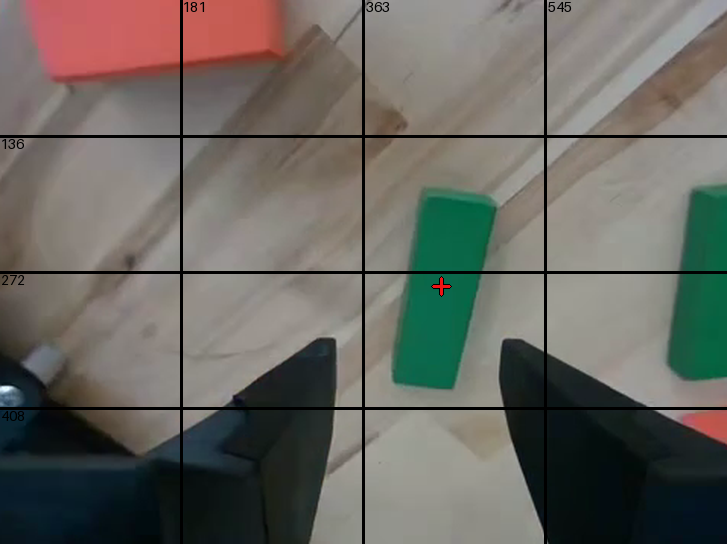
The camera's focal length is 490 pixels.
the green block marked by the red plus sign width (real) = 27 mm
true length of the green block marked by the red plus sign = 79 mm
